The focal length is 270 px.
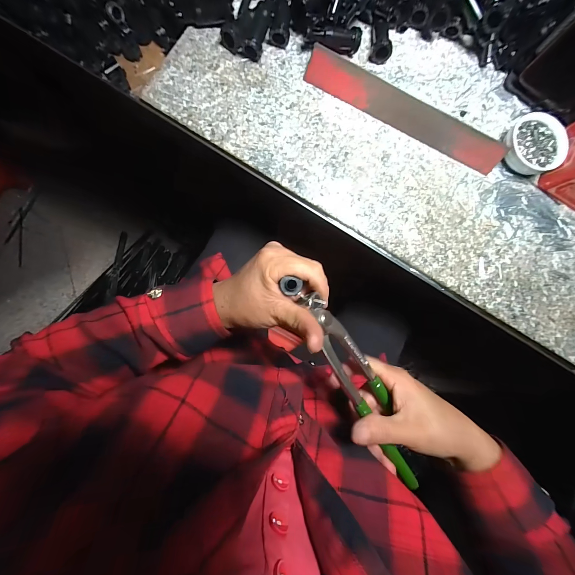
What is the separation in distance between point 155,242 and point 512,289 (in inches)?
42.19

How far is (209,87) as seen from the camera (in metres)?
0.312

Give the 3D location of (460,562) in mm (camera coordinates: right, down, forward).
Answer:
(110, 176, 173)

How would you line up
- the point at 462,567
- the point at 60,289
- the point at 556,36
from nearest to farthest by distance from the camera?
the point at 462,567 → the point at 556,36 → the point at 60,289

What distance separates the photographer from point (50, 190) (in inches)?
40.52

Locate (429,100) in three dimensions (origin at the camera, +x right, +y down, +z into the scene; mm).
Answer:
(182, -240, 347)

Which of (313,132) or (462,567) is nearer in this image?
(462,567)

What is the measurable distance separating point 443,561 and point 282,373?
0.557 feet

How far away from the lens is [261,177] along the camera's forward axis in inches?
12.31

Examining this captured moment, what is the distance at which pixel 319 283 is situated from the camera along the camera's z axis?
22.7cm

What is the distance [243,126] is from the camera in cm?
31.4

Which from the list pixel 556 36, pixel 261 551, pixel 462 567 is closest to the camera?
pixel 261 551

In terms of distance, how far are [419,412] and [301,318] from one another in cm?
13.6

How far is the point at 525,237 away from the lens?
349 millimetres

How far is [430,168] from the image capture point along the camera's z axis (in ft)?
1.115

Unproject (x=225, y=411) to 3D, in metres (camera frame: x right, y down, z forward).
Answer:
(-0.046, 0.092, 0.201)

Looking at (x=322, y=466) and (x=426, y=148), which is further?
(x=426, y=148)

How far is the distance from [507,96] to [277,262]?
0.409 m

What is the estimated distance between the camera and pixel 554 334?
1.126ft

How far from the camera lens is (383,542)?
181mm

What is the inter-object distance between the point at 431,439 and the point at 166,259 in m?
1.047

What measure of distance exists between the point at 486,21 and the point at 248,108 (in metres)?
0.301
